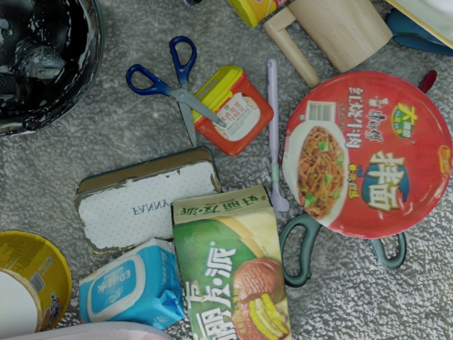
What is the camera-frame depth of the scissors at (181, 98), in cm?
76.1
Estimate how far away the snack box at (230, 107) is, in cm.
78.3
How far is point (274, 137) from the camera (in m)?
0.805
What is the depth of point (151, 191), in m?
0.756
